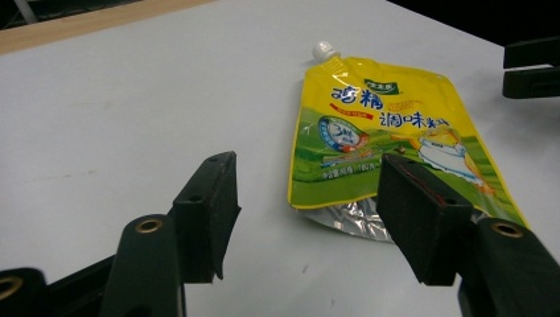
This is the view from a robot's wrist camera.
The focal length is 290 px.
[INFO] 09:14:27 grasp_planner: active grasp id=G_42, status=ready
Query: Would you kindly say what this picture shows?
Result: It shows a yellow and green pouch with Chinese writing and a white spout, lying on a white table in front of black gripper fingers.
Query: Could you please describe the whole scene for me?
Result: A white table holds a shiny yellow and green pouch printed with Chinese characters. Black gripper fingers reach in from the bottom of the view, and another dark object shows at the right edge. A strip of light brown runs along the top left.
Query: Verify: pixel 403,178 has smaller depth from the camera than pixel 392,66.
Result: Yep
Query: Distance between pixel 293,251 and the pouch at 383,132 please
Result: 122 millimeters
Query: Looking at this photo, what's the depth of the pouch at 383,132?
Result: 229 millimeters
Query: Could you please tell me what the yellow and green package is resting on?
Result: A white tabletop
Query: What depth would a depth sensor at the camera report for pixel 326,91?
Result: 252 millimeters
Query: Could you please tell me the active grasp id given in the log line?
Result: G_42
